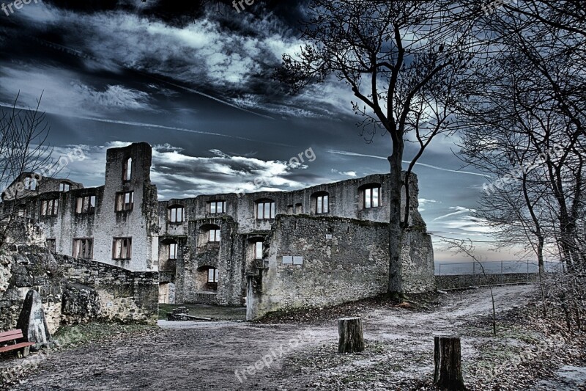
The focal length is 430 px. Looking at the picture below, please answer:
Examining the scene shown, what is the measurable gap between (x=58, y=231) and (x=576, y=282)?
30212 millimetres

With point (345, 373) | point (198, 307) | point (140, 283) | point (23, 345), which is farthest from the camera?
point (198, 307)

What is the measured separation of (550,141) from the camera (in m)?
5.64

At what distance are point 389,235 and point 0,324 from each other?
12764 mm

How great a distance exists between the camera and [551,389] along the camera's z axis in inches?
275

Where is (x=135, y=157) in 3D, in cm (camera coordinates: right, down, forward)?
(-941, -227, 2562)

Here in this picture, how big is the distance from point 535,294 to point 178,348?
14.7 metres

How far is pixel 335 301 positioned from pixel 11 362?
1042cm

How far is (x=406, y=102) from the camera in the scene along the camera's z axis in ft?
53.7

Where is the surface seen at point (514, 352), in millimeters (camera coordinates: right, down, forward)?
(4372, 3093, 8484)

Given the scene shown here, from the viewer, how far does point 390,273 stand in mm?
16484

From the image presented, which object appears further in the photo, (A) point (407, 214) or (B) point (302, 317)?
(A) point (407, 214)

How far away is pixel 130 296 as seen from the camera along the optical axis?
40.6ft

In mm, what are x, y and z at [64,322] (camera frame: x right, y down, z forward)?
(-5714, 3163, 10734)

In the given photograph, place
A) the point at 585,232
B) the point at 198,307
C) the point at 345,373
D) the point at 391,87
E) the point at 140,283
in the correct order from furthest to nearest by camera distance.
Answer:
the point at 198,307 → the point at 391,87 → the point at 140,283 → the point at 345,373 → the point at 585,232

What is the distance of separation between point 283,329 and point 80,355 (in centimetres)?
528

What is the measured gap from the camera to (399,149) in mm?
16625

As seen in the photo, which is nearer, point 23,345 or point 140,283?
point 23,345

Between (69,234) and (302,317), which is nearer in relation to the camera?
(302,317)

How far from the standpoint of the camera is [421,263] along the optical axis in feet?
63.7

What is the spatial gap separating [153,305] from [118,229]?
14516 mm

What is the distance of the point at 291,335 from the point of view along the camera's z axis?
35.6 ft

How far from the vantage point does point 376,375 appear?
6785mm
